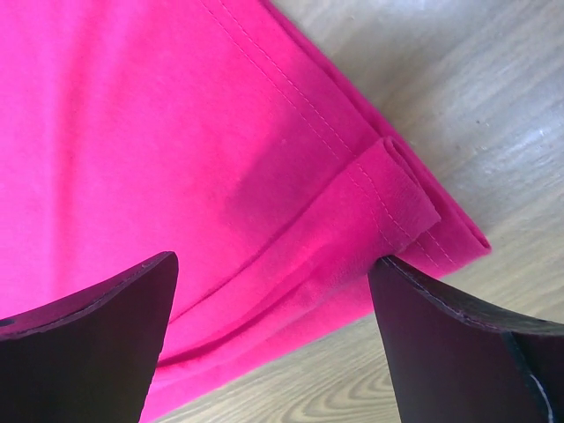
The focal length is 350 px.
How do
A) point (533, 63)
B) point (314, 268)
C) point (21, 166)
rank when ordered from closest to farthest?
point (533, 63) → point (314, 268) → point (21, 166)

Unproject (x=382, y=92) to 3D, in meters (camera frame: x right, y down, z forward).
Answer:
(0.040, -0.048, 0.139)

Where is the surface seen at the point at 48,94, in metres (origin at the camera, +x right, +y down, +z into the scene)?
(-0.123, -0.062, 0.180)

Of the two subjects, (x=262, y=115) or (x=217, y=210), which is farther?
(x=217, y=210)

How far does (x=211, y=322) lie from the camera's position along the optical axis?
213 mm

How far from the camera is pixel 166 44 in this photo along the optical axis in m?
0.152

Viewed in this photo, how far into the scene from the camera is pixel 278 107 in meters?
0.152

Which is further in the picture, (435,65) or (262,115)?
(262,115)

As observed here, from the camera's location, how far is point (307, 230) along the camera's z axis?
171mm

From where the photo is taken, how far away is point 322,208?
0.163 meters

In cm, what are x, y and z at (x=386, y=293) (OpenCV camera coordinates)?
(3.7, 2.9, 12.5)

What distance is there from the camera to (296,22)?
0.136 m

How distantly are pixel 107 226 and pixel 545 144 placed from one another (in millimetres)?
222

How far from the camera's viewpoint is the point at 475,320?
0.074 meters

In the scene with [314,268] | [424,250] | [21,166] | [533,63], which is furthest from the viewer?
[21,166]

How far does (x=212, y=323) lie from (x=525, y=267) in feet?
0.553

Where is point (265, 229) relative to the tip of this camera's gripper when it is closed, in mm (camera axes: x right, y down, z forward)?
(-4, -11, 31)

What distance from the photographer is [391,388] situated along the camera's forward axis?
8.09 inches

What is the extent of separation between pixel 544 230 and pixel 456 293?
0.081 metres

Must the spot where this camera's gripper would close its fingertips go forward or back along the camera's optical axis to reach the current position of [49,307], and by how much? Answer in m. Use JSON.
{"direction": "back", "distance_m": 0.061}

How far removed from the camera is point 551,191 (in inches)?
5.42

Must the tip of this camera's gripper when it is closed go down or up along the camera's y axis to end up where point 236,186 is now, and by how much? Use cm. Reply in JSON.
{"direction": "up", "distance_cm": 3.3}

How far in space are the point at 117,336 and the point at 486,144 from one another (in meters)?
0.147

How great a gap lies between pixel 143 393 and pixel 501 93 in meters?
0.165

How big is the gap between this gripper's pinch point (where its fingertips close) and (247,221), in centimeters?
3.8

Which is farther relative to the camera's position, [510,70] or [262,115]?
[262,115]

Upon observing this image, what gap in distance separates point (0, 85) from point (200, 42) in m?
0.123
